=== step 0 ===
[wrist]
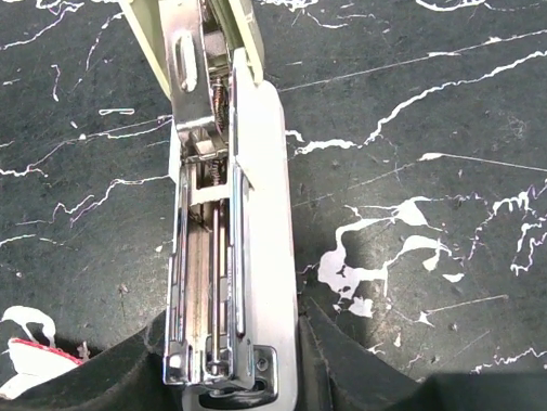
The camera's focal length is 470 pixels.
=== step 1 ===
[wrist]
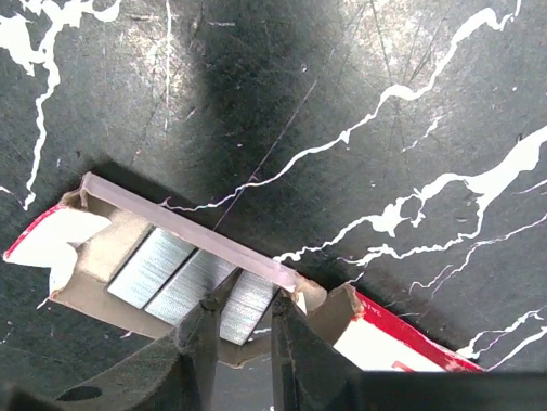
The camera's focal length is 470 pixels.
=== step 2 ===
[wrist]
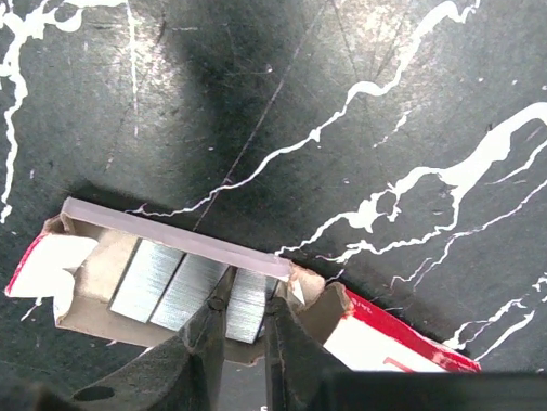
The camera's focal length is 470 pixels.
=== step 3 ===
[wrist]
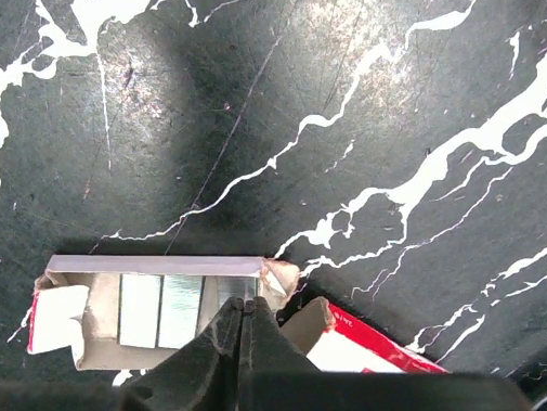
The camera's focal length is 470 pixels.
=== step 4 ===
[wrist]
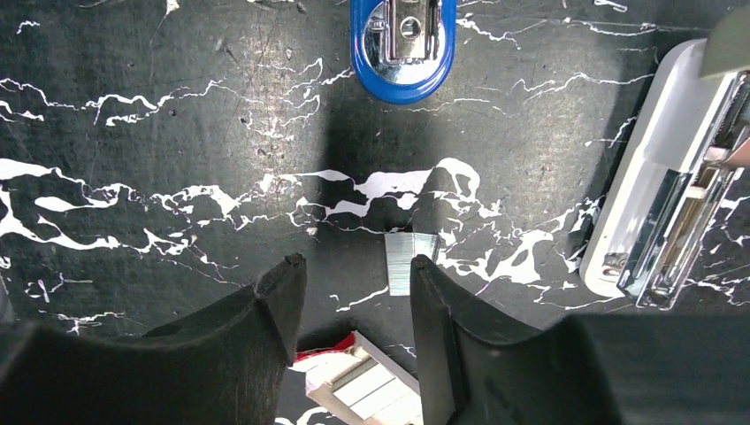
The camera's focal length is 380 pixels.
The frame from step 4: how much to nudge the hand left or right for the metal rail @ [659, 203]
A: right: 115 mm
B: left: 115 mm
A
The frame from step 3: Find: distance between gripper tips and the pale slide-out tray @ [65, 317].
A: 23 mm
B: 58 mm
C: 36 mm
B
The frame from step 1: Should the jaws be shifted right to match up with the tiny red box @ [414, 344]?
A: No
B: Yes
B
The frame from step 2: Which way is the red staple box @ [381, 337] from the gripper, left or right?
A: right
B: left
A
